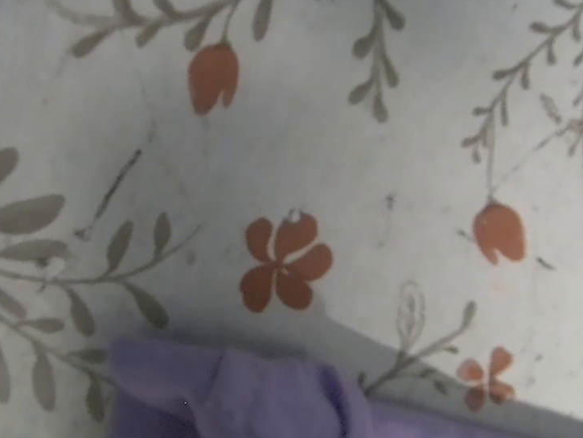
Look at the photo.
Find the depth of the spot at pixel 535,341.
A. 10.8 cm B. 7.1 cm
A. 10.8 cm
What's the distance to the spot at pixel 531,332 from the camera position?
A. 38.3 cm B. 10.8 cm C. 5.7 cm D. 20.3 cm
B. 10.8 cm
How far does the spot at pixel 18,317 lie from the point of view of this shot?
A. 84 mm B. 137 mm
A. 84 mm
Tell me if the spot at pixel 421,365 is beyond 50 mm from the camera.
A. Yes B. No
A. Yes
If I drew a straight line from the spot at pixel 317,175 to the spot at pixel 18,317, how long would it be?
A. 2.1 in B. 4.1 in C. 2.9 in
A. 2.1 in
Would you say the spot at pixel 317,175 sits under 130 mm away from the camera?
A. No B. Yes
B. Yes
